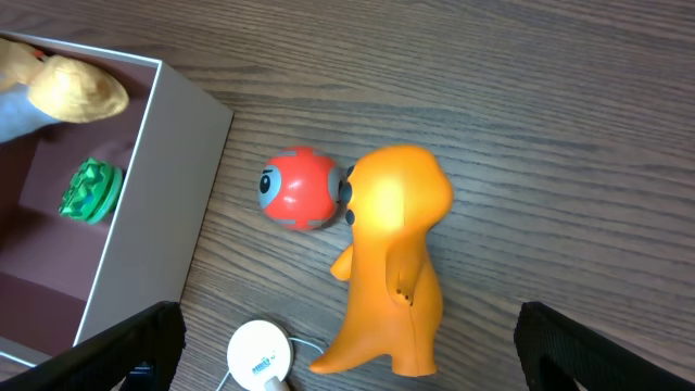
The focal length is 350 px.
(1) If the left and right halves of the photo were swapped, would the green ribbed toy end up in the right half?
Solution: yes
(2) Right or left: which direction should I push the green ribbed toy to widen its gap from the photo's centre line?
Solution: left
